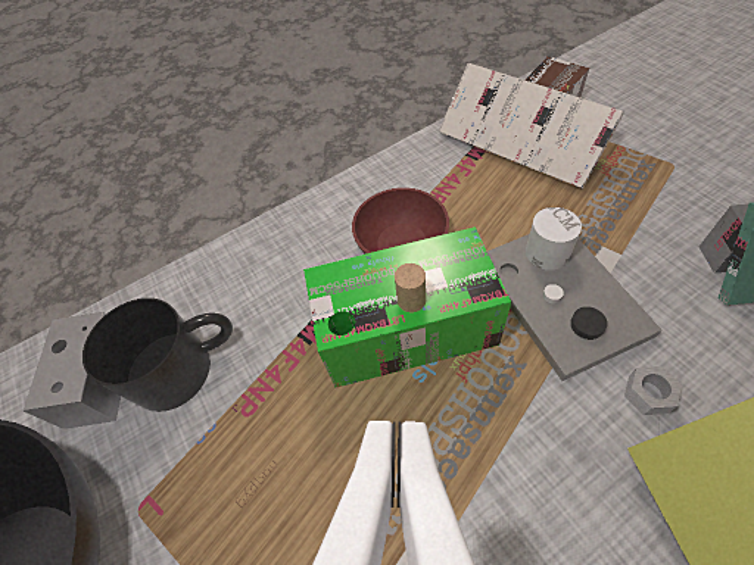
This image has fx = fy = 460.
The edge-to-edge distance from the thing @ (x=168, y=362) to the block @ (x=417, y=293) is 3 inches.
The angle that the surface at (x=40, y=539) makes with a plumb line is 90 deg.
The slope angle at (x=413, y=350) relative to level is 90 deg.
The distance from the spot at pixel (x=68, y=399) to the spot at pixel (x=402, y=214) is 13 inches.
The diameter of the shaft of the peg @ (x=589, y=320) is 1 inch.
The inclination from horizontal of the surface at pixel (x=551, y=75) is 0 deg.
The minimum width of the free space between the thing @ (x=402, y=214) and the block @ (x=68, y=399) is 9 inches.
